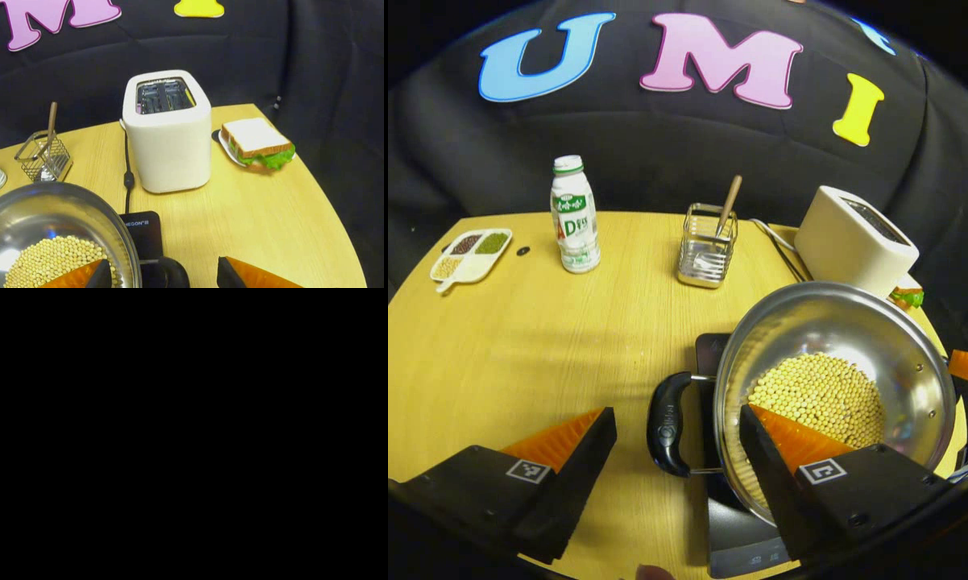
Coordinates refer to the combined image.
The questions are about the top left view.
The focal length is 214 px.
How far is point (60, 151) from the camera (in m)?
0.443
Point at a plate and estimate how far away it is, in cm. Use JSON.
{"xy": [227, 149], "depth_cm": 40.8}
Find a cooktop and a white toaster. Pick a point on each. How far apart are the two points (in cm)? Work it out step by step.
Cooktop: at (146, 232), depth ≈ 26.7 cm
White toaster: at (167, 132), depth ≈ 26.8 cm
Gap in the image plane ≈ 14.8 cm
Depth gap = 26.8 − 26.7 = 0.1 cm
Total distance = √(gap in the image plane² + depth gap²) = √(14.8² + 0.1²) = 14.8 cm
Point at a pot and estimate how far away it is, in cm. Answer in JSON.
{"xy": [26, 219], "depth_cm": 24.9}
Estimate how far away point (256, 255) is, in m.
0.258
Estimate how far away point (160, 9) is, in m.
0.459
